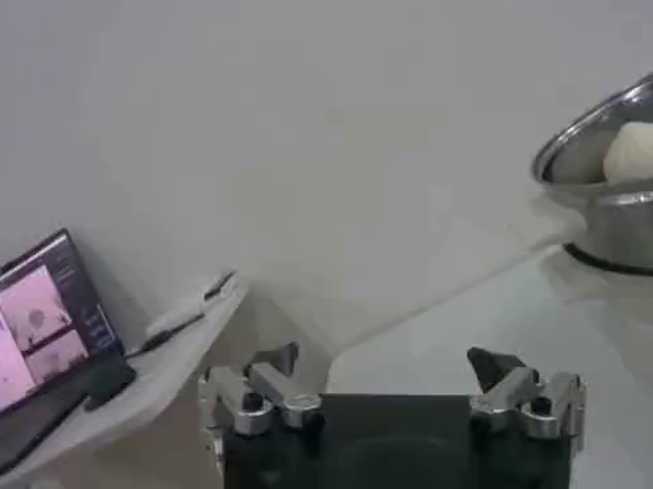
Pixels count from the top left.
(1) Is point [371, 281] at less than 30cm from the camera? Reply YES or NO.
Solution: NO
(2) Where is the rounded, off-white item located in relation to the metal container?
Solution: The rounded, off-white item is inside the metal container.
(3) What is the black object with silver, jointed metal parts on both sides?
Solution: It appears to be the gripper to which the camera is attached.
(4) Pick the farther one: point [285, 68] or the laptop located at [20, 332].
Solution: the laptop located at [20, 332]
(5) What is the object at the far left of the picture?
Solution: It is a laptop with its screen turned on.
